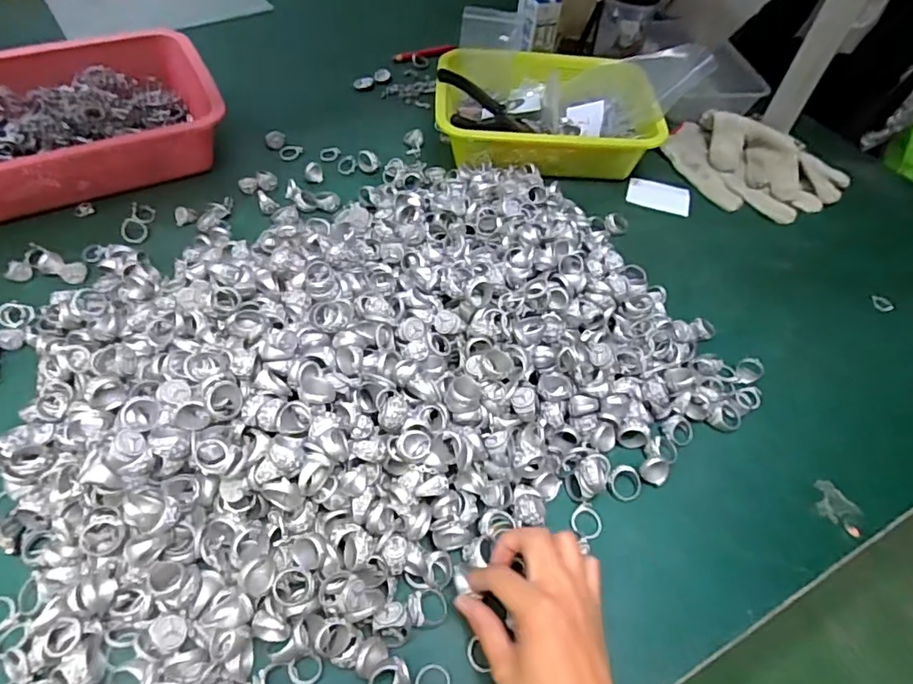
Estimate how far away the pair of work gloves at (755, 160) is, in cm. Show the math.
Opposite edges: (685, 122), (815, 212)
Real size ≈ 20.1 cm
Size in pixels = √((815 - 685)² + (212 - 122)²) = 158 px
Focal length ≈ 560 px
Depth = focal length · real size / size in pixels = 560 · 20.1 / 158 = 71.2 cm
